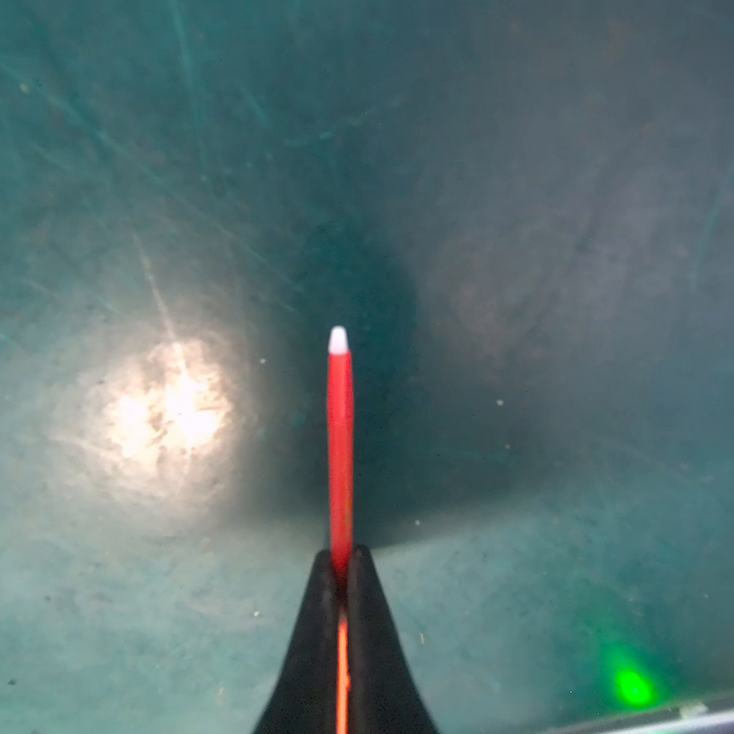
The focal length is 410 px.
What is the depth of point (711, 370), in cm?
8.8
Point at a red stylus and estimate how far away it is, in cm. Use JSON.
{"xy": [339, 342], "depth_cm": 8.0}
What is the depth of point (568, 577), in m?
0.11
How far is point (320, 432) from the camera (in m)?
0.09
